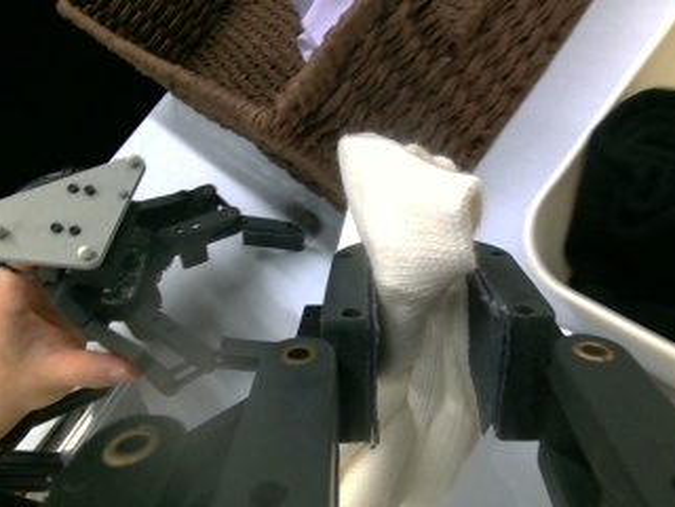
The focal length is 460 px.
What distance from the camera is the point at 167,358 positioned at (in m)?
0.251

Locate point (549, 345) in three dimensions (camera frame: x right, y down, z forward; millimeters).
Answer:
(35, 15, 72)

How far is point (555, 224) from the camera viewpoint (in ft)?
0.501

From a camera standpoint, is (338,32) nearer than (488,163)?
Yes

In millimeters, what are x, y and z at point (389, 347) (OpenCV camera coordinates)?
(11, 19, 92)

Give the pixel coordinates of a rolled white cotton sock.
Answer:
(410,224)

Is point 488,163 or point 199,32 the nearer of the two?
point 488,163

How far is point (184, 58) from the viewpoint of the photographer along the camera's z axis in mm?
508

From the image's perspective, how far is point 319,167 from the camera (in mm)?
194

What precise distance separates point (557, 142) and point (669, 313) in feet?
0.417

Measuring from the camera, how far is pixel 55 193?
0.727 ft

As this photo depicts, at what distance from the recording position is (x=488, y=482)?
0.616ft

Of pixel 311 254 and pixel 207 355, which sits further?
pixel 311 254

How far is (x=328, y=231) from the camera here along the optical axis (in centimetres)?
29.9

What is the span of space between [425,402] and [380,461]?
15 mm

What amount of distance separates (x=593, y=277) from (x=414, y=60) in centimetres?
11.6

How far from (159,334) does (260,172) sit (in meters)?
0.157

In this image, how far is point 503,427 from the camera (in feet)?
0.250
